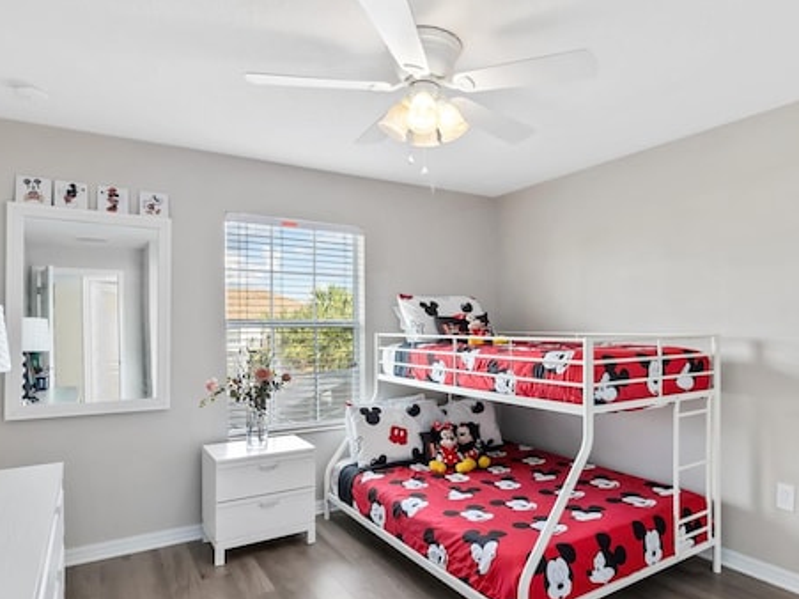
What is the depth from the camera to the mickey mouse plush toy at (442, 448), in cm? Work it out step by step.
Opposite edges: (447, 422), (441, 474)
True size parallel to the image plane ≈ 34.4 cm
Size in the image = √((447 − 441)² + (474 − 422)²) = 52 px
Focal length ≈ 540 px
Distance = focal length × true size / size in the image = 540 × 34.4 / 52 = 357.2 cm
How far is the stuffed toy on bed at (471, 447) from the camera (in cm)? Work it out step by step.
Opposite edges: (469, 421), (469, 472)
True size parallel to the image plane ≈ 33.8 cm
Size in the image = 472 − 421 = 51 px
Distance = focal length × true size / size in the image = 540 × 33.8 / 51 = 357.9 cm
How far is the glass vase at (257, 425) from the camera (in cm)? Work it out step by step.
Opposite edges: (256, 408), (256, 447)
True size parallel to the image plane ≈ 23.8 cm
Size in the image = 447 − 408 = 39 px
Distance = focal length × true size / size in the image = 540 × 23.8 / 39 = 329.5 cm
